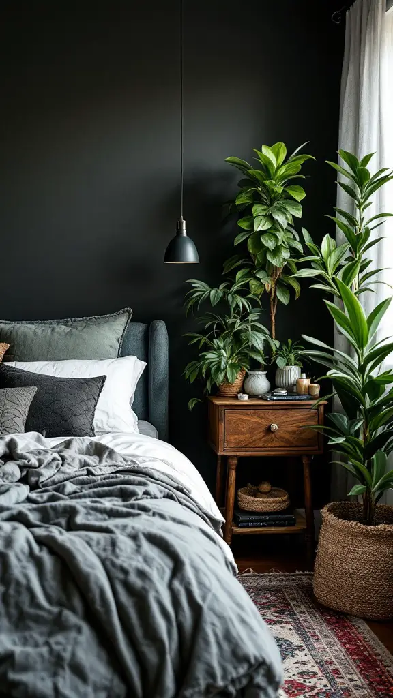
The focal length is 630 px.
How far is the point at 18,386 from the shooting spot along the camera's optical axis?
2814 millimetres

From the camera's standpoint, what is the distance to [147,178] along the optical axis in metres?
3.66

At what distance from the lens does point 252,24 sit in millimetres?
3668

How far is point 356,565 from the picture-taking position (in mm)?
2609

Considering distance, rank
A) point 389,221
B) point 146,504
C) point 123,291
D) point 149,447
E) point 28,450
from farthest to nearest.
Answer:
point 123,291 → point 389,221 → point 149,447 → point 28,450 → point 146,504

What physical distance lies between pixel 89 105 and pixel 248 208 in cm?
108

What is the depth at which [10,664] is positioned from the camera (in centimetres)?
121

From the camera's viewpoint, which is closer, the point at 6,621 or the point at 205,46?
the point at 6,621

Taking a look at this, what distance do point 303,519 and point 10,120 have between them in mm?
2760

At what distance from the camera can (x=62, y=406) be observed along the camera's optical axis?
107 inches

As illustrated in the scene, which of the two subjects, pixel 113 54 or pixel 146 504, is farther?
pixel 113 54

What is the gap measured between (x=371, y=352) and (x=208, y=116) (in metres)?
1.81

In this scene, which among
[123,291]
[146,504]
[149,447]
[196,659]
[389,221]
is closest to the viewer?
[196,659]

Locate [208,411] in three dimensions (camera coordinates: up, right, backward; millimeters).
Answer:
(-364, 70, -3686)

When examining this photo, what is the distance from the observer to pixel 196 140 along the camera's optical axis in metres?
3.67

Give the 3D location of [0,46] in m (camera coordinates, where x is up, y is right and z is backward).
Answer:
(1.70, -1.10, -3.55)

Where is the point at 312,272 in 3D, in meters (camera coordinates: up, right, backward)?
(0.36, 0.55, -3.03)

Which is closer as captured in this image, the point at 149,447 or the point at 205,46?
the point at 149,447

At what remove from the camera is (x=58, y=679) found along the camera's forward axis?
3.92ft

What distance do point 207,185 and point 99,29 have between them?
107 cm

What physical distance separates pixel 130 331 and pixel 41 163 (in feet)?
3.60

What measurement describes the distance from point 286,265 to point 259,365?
61 cm

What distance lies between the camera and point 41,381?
2.82 metres
